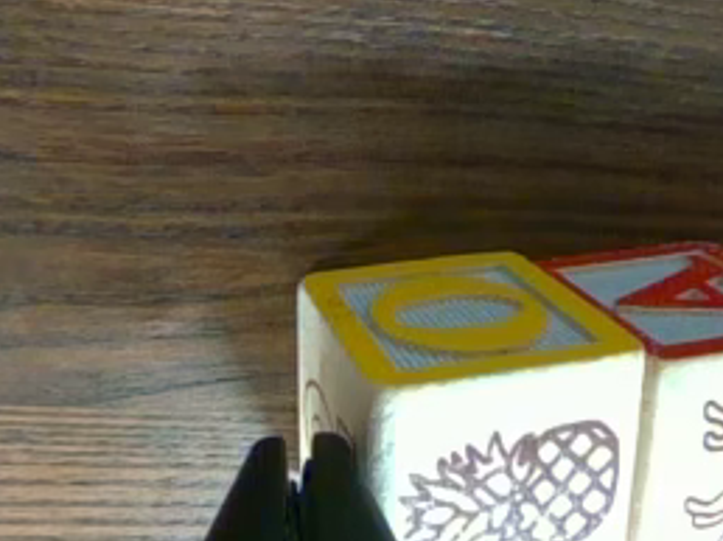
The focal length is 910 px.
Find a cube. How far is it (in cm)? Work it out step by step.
Pixel: (469, 368)
Endpoints: (351, 436), (634, 428)
Apparent size = √((634 - 351)² + (436 - 428)²) = 283 px
Physical size ≈ 3.0 cm
Depth = focal length · physical size / apparent size = 910 · 3.0 / 283 = 9.6 cm
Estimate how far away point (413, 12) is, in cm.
11.0
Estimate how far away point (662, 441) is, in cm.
9.6
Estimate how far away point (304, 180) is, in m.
0.11
